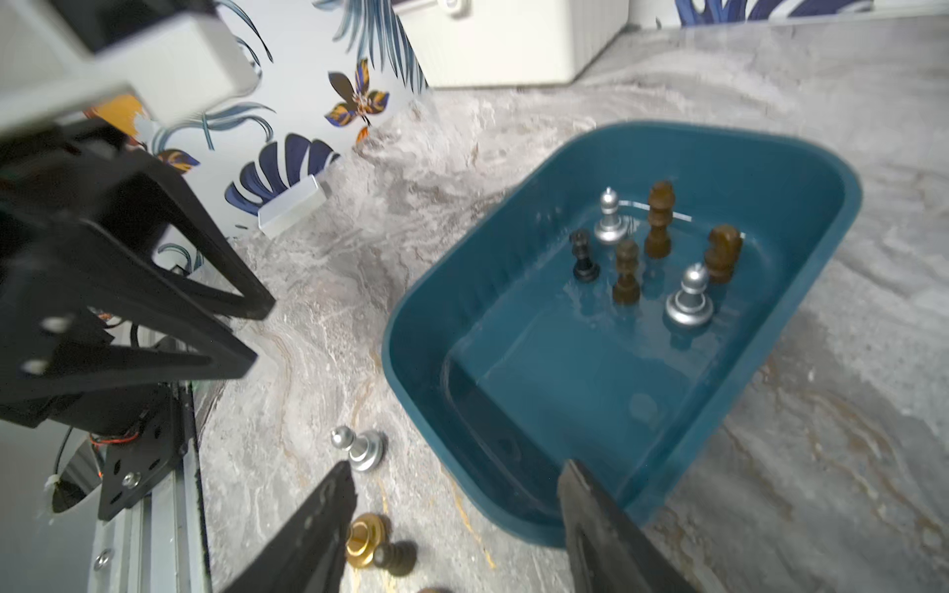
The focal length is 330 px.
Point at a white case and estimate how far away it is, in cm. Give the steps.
Position in the image: (479, 42)
Edges: (411, 43), (606, 43)
Size in pixels = 606 - 411 = 195 px
Physical size ≈ 30.7 cm
Distance = focal length * physical size / size in pixels = 330 * 30.7 / 195 = 52.0 cm
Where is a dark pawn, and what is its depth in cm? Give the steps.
Position in the image: (584, 268)
Edges: (574, 231), (590, 281)
Size in pixels = sqrt((590 - 574)^2 + (281 - 231)^2) = 52 px
Physical size ≈ 3.9 cm
Distance = focal length * physical size / size in pixels = 330 * 3.9 / 52 = 24.8 cm
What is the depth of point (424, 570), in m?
0.182
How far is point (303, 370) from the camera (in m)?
0.306
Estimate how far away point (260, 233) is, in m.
0.521
